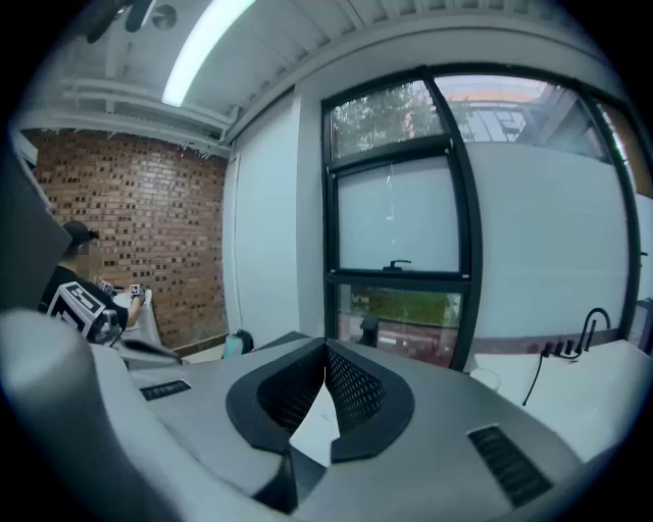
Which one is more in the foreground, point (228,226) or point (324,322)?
point (324,322)
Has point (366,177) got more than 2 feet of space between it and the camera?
yes
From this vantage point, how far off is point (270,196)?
5.3 feet
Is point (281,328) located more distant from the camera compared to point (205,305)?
no
